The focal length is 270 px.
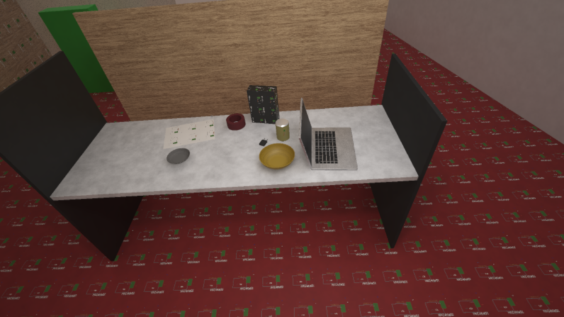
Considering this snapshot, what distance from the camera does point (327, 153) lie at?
142.9cm

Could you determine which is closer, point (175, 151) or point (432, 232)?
point (175, 151)

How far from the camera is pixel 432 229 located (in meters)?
1.815

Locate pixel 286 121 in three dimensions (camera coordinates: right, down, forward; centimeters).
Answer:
(2.2, -20.1, 149.5)

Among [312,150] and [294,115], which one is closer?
[312,150]

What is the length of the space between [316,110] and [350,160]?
497 mm

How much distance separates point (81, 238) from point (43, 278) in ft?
0.979

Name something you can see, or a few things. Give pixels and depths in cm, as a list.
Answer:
- box (263, 104): 158.6 cm
- laptop (326, 145): 147.6 cm
- bowl (178, 156): 151.0 cm

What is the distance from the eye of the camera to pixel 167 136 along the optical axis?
1.657 metres

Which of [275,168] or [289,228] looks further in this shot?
[289,228]

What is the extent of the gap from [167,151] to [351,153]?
3.326 feet

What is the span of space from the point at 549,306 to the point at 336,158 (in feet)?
4.510

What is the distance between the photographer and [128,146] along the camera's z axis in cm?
160.8

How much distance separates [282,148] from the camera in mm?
1463

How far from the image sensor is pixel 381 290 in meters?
1.558

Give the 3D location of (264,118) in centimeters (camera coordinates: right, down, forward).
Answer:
(-10.8, -24.2, 165.8)

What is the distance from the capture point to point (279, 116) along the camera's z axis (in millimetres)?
1731

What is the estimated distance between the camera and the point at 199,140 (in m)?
1.605
